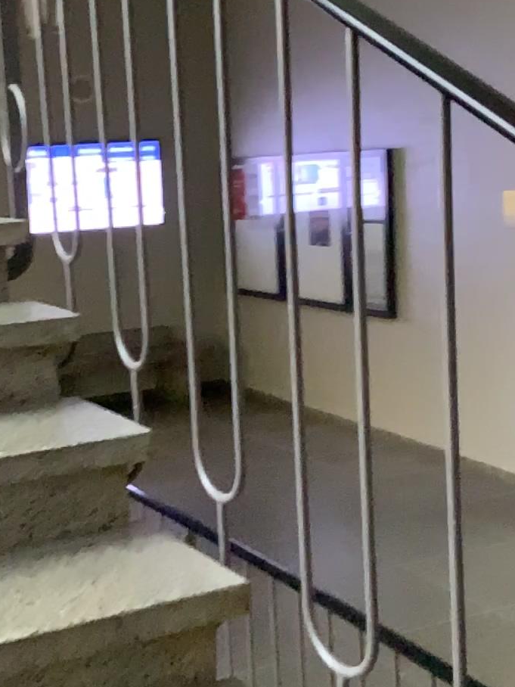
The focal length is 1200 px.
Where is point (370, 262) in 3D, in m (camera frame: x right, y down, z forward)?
(0.13, -0.09, 1.38)

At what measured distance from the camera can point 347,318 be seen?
141cm

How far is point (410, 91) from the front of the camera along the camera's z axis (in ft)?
4.32

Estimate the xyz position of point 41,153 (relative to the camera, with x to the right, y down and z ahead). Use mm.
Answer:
(-395, -346, 2176)

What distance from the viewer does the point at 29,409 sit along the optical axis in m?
2.06

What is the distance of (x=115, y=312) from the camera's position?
80.5 inches

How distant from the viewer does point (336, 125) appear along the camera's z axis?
1390 mm

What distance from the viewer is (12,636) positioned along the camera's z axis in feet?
4.89

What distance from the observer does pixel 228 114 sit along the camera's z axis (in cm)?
164

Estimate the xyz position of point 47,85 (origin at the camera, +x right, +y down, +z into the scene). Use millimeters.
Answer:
(-391, -478, 2210)

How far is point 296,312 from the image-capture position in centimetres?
145

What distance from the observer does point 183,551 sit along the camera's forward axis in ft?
5.81
